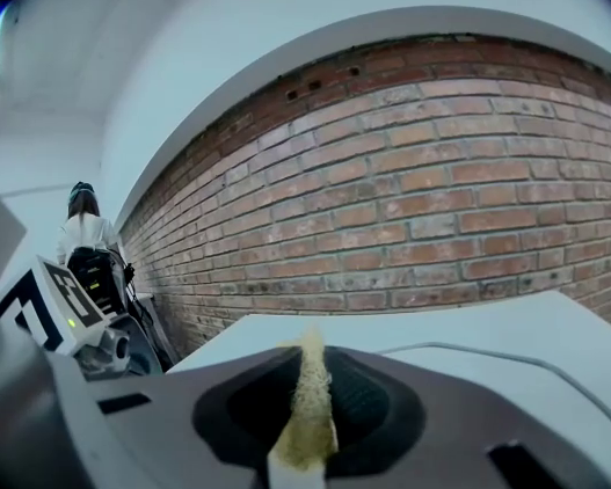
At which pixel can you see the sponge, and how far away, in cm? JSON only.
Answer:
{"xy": [312, 406], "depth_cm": 8.1}

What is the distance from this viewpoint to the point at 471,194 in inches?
12.06

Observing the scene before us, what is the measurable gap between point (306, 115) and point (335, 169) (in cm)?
19.1

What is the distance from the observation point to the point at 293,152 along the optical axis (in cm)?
47.8

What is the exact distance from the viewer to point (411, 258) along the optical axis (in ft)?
1.270

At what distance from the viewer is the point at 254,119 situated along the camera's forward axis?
1.694 feet

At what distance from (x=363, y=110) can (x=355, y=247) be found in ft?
1.184

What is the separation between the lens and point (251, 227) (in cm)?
57.8

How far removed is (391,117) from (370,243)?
1.070ft

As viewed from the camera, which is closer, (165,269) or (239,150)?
(239,150)

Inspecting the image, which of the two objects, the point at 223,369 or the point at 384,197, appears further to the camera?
the point at 384,197

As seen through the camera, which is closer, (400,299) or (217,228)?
(400,299)

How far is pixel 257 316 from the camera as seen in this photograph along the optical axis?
45.4cm

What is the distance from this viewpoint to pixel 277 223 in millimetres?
534

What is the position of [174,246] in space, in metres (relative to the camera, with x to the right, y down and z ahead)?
(-0.707, -0.001, 0.831)

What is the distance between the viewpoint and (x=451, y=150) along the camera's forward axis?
0.311 m

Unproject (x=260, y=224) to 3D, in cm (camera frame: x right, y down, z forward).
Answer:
(-14.6, -6.6, 55.9)

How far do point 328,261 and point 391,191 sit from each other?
24.3 centimetres
